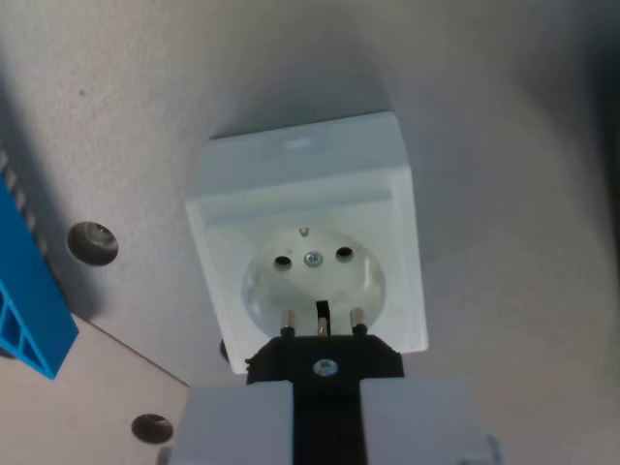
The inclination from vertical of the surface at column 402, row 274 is 78°.
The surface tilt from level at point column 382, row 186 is 24°.
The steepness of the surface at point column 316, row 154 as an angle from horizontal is 89°.
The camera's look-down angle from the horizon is 62°.
